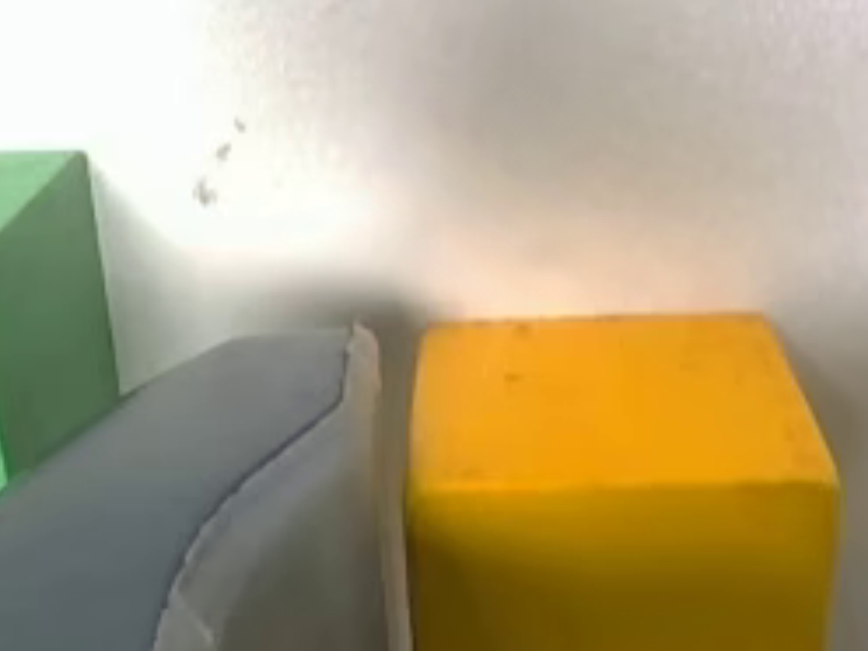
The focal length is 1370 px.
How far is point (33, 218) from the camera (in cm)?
13.8
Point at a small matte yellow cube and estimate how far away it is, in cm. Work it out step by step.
Location: (617, 554)
Opposite edges: (404, 565), (834, 565)
Apparent size = 834 - 404 = 430 px
True size ≈ 3.9 cm
Distance = focal length · true size / apparent size = 1370 · 3.9 / 430 = 12.4 cm
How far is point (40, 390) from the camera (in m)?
0.140
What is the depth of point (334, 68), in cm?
14.8
